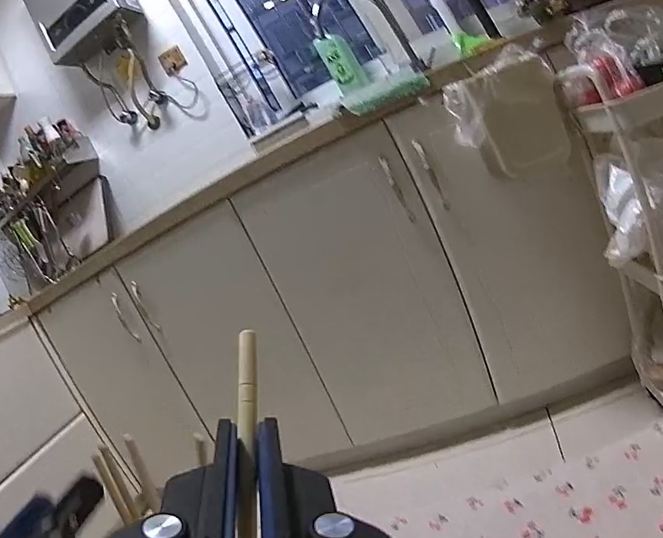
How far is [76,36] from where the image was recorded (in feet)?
4.495

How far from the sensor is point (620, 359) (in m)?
0.953

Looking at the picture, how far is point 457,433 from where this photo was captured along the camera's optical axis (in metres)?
1.105

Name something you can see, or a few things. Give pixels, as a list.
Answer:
- pale chopstick (245, 390)

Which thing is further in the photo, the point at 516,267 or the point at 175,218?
the point at 175,218

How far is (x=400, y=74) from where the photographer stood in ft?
4.642

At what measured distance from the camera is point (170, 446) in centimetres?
127.9

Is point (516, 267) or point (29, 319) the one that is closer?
point (516, 267)

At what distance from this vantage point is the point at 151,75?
1.552 metres

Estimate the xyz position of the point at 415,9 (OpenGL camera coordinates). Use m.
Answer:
(0.324, 0.900, -1.460)

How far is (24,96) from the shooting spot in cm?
165.0

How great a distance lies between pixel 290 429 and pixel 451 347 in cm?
46.8

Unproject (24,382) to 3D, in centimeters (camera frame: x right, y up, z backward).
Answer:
(-86.8, -31.2, -112.2)

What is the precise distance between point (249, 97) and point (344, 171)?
2.639 ft

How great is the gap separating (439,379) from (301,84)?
1.109m

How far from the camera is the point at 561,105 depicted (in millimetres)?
765

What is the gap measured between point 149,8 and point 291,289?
1241 mm

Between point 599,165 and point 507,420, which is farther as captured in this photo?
point 507,420
